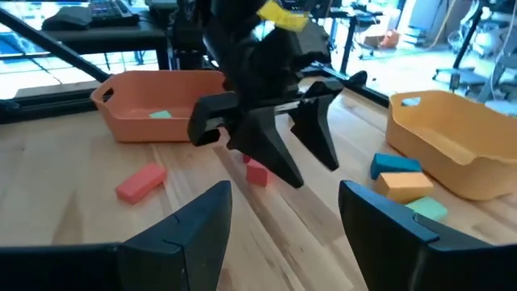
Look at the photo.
[request] Should the operator aim the camera further left or right to frame the blue block @ 386,162 in the middle?
[reply] right
[request] To drag the blue block @ 386,162 toward the middle of the image, which side of it do you hold, right or left?
[reply] left
[request] Moving a pointer leftward across the image, is the red block @ 257,173 reached after the teal block @ 426,206?
[reply] yes
[request] Suppose a robot must pull the teal block @ 426,206, not push it, so it ends up further off-centre in the image. Which side of the teal block @ 426,206 should the gripper hold, right or left?
[reply] right
